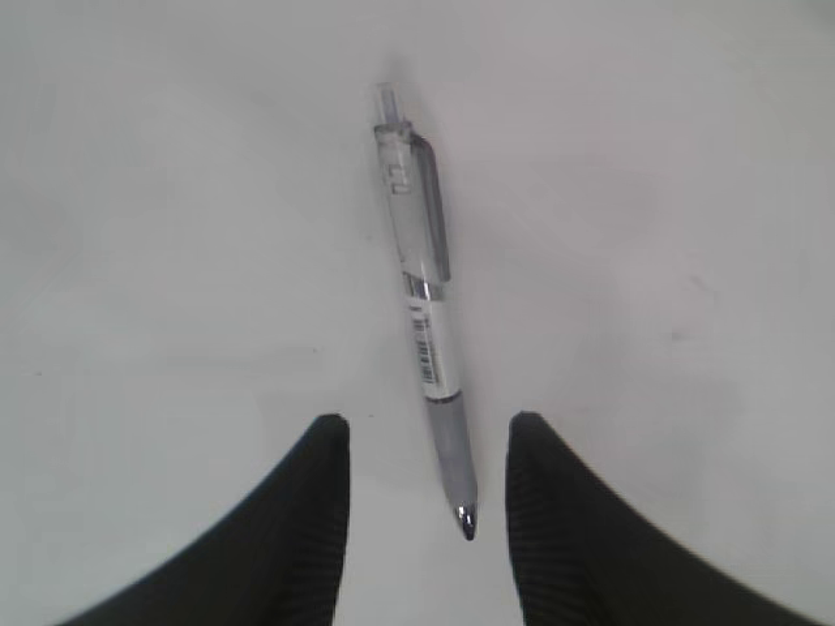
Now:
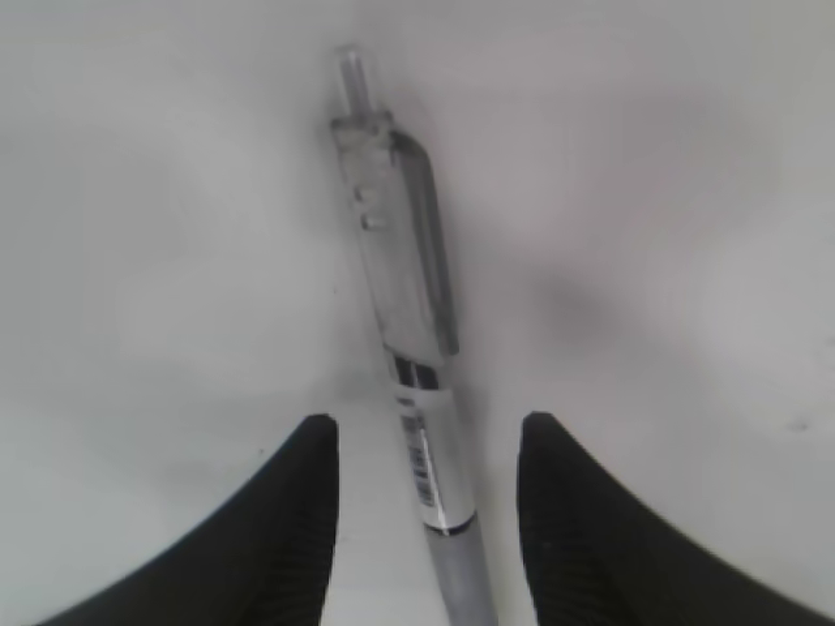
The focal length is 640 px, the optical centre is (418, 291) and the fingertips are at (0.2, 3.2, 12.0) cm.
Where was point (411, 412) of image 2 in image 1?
[420, 316]
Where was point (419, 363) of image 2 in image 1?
[426, 282]
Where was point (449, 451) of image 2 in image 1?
[445, 344]
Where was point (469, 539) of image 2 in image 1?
[455, 408]
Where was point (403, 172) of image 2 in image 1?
[418, 159]
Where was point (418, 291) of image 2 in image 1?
[426, 235]
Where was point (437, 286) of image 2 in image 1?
[437, 234]
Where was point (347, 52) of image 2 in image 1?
[385, 86]
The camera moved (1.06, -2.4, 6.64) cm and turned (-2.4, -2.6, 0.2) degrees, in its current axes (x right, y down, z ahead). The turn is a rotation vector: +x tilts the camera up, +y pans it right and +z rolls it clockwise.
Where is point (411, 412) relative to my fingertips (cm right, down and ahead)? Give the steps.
In image 1: (420, 316)
Lens distortion: small
With the camera's turn undone = (420, 316) rotated by (2.4, 2.6, -0.2) degrees = (449, 289)
Disparity in y = 289 - 412 = -123 px
Pixels from centre = 289 - 291 = -2 px
Depth = (focal length * move down - pixels from centre * move ahead) / disparity = (640 * (-2.4) - (-2) * 6.64) / (-123) = (-1536 - (-13.28)) / (-123) = -1522.72 / (-123) = 12.4 cm
Right of the camera = (x - centre x) * depth / focal length = (411 - 418) * 12.4 / 640 = -0.1 cm
Down from the camera = (y - centre y) * depth / focal length = (412 - 291) * 12.4 / 640 = 2.3 cm
From the fingertips = (right, down, depth) - fingertips = (-0.1, 2.3, 12.4) - (0.2, 3.2, 12.0) = (-0.3, -0.9, 0.4) cm
Is that point where the fingertips would close? maybe
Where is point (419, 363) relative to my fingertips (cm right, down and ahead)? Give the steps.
In image 1: (426, 282)
Lens distortion: small
With the camera's turn undone = (426, 282) rotated by (2.4, 2.6, -0.2) degrees = (455, 255)
Disparity in y = 255 - 363 = -108 px
Pixels from centre = 255 - 291 = -36 px
Depth = (focal length * move down - pixels from centre * move ahead) / disparity = (640 * (-2.4) - (-36) * 6.64) / (-108) = (-1536 - (-239.04)) / (-108) = -1296.96 / (-108) = 12.0 cm
Right of the camera = (x - centre x) * depth / focal length = (419 - 418) * 12.0 / 640 = 0.0 cm
Down from the camera = (y - centre y) * depth / focal length = (363 - 291) * 12.0 / 640 = 1.4 cm
From the fingertips = (right, down, depth) - fingertips = (0.0, 1.4, 12.0) - (0.2, 3.2, 12.0) = (-0.2, -1.8, 0.0) cm
Is that point where the fingertips would close? maybe
